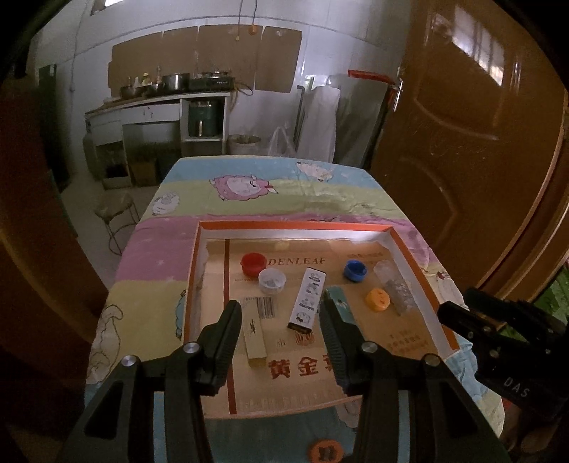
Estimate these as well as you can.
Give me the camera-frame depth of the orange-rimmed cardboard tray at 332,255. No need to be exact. The range from the camera to the orange-rimmed cardboard tray at 332,255 is 30 cm.
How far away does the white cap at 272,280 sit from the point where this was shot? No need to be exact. The distance from the camera to the white cap at 272,280 is 24 cm.
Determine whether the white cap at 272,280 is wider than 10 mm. Yep.
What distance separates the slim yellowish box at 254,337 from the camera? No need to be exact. Seen from the camera, the slim yellowish box at 254,337 lies at a depth of 19 cm.
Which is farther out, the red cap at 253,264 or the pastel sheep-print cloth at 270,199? Comparing how far the red cap at 253,264 and the pastel sheep-print cloth at 270,199 are from the camera, the farther is the pastel sheep-print cloth.
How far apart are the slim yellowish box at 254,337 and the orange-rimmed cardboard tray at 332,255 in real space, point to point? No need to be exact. The 3D distance between the slim yellowish box at 254,337 and the orange-rimmed cardboard tray at 332,255 comes to 17 cm.
